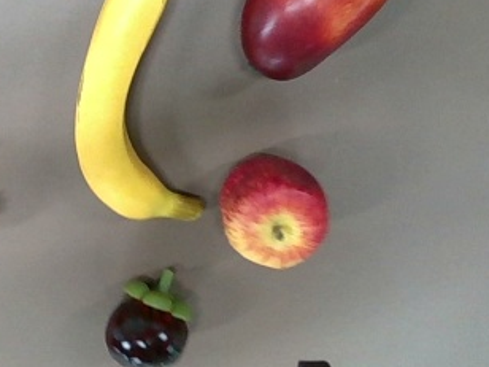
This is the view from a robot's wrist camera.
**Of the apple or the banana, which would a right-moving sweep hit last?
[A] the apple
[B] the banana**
A

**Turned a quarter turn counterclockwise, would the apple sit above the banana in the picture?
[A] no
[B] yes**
B

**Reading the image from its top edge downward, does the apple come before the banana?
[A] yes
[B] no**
B

